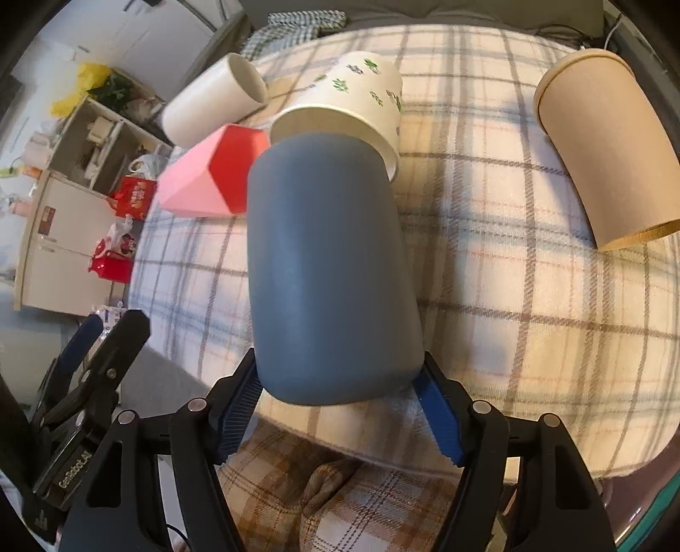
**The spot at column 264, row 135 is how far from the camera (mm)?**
around 163 millimeters

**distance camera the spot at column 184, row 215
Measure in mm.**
around 191 millimeters

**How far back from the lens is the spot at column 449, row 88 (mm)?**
around 145 millimeters

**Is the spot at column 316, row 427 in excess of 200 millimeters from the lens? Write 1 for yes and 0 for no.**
0

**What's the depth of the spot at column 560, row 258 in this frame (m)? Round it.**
around 0.11 meters

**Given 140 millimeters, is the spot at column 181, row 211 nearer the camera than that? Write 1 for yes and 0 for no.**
0

